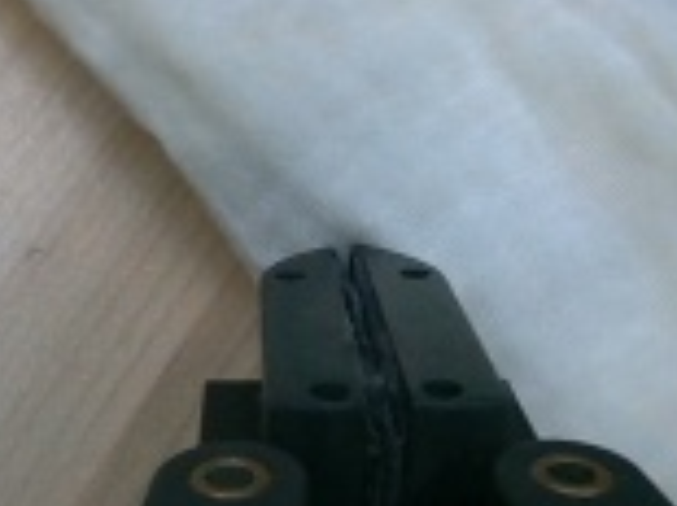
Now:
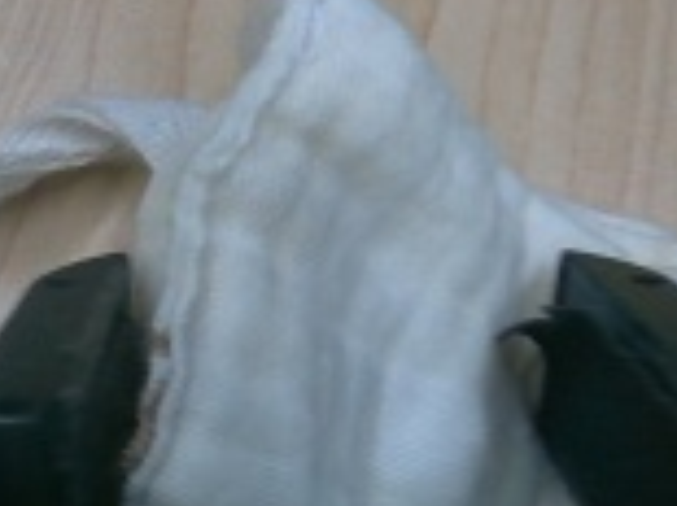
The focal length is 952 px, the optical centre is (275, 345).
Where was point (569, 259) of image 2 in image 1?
on the gripper
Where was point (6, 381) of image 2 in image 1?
on the gripper
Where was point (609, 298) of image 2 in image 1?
on the gripper
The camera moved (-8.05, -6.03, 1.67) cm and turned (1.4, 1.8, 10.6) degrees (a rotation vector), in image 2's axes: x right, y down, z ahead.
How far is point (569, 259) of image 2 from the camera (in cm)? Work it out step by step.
Match in image 1: it moves with the camera, so can't triangulate
Depth ≈ 9.5 cm
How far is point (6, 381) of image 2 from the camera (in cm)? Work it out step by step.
Match in image 1: it moves with the camera, so can't triangulate
Depth ≈ 7.5 cm
